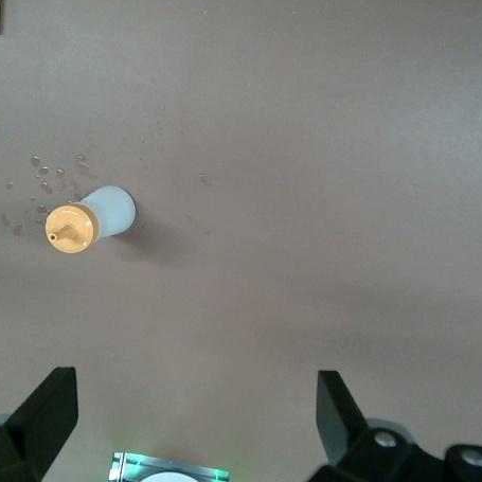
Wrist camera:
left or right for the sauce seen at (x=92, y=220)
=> Left.
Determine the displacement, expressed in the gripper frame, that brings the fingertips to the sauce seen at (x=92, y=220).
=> 13.4 cm left, then 3.6 cm up, then 29.1 cm forward.
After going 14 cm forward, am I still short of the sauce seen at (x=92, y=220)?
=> Yes.
